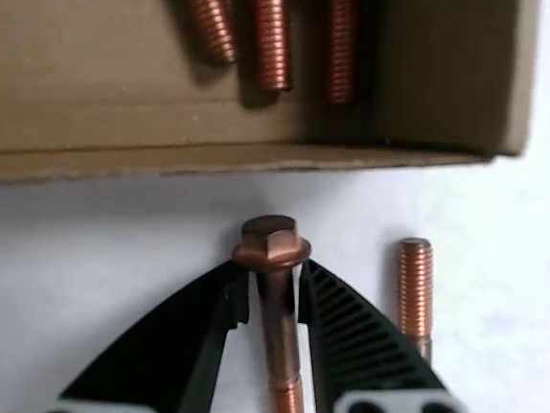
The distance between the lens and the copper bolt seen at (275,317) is 4.8 inches.
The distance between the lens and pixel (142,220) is 4.9 inches.
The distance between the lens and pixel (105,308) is 5.0 inches.
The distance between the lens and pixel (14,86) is 4.5 inches.
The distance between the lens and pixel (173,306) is 4.3 inches.
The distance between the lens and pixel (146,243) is 4.9 inches.
